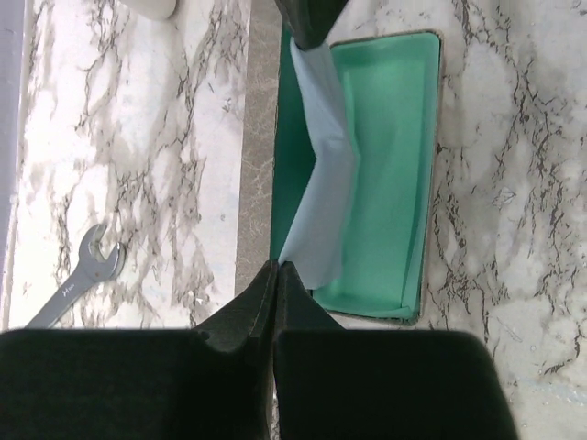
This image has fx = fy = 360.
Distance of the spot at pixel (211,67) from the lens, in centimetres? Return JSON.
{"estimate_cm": 26.7}
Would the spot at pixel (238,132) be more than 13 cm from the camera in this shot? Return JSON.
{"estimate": true}
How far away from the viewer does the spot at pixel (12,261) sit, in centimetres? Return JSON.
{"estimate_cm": 36.6}
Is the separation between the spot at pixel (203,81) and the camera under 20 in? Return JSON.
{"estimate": true}
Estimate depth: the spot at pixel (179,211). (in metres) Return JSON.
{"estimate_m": 0.279}
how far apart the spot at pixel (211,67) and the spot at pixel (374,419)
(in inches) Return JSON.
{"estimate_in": 11.1}
